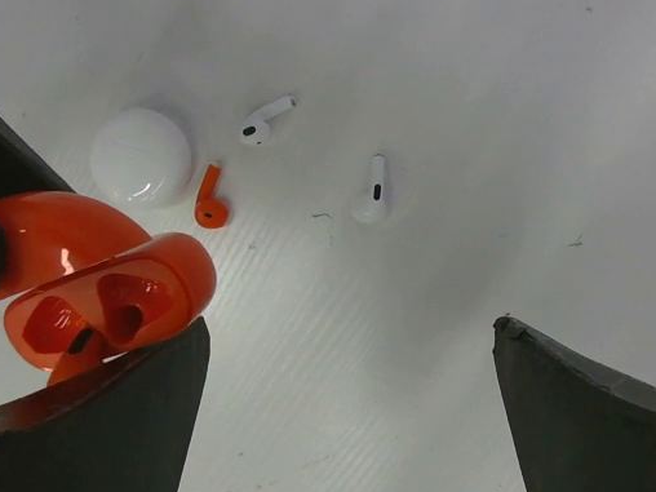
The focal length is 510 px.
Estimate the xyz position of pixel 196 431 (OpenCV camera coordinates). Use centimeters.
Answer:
(-7.1, 10.2, 27.4)

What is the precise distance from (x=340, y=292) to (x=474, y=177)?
87 millimetres

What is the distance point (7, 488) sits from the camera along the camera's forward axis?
6.4 centimetres

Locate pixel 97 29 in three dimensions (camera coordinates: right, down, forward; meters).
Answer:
(-0.117, -0.110, 0.266)

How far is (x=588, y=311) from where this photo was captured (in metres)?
0.238

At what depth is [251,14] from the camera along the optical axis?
25.4 cm

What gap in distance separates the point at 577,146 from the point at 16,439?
24.2cm

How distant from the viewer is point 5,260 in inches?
3.63

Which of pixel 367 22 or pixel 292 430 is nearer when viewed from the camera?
pixel 367 22

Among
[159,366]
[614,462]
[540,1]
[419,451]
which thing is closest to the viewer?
[614,462]

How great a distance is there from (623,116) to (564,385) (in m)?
0.185

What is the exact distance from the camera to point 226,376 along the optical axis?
0.270 m

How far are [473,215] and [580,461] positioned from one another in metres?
0.167

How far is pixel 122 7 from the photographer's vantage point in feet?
0.864

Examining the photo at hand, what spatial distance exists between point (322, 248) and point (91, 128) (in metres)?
0.136

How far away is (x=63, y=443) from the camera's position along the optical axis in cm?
7.6

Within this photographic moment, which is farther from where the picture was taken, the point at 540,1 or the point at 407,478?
the point at 407,478

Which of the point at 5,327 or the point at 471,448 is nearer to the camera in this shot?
the point at 5,327

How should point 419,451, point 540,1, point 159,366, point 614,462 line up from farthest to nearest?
1. point 419,451
2. point 540,1
3. point 159,366
4. point 614,462

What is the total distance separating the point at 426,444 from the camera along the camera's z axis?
10.05 inches

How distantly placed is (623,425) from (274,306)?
0.202 m

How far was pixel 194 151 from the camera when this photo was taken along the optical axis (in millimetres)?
263

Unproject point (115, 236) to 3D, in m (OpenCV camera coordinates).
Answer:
(-0.040, -0.002, 0.097)
